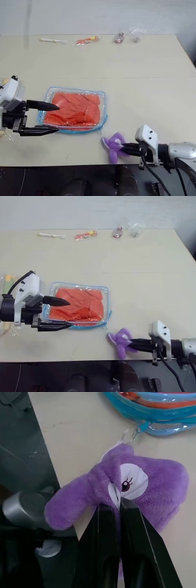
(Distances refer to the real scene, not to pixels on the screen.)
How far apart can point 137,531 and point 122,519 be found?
0.010 metres

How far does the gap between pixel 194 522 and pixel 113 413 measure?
0.516 ft

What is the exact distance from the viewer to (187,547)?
0.356 feet

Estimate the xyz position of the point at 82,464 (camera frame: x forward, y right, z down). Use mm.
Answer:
(179, -17, -28)

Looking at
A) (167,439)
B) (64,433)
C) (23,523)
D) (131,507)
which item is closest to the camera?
(131,507)

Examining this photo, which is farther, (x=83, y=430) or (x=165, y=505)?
(x=83, y=430)

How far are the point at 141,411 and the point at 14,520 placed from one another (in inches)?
12.00

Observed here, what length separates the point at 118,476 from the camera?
92 millimetres

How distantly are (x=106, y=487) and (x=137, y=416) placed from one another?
0.119 meters

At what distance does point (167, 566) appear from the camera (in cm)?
5.5

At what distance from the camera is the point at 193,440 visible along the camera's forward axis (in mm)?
146

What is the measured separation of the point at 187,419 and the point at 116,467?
104mm

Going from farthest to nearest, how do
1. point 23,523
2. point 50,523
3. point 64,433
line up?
1. point 23,523
2. point 64,433
3. point 50,523

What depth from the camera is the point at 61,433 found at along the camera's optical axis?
217 millimetres

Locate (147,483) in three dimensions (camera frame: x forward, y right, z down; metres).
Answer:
(0.104, 0.032, -0.005)

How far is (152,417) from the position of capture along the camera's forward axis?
0.523 ft

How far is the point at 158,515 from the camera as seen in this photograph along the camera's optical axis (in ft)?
0.328

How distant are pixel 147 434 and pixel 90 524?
0.131 m

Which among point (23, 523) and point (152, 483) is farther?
point (23, 523)

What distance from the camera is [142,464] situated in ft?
0.355

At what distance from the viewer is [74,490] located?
10.7cm

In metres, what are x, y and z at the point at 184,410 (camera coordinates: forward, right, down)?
(0.143, 0.080, -0.074)

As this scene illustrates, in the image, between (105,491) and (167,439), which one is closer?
(105,491)
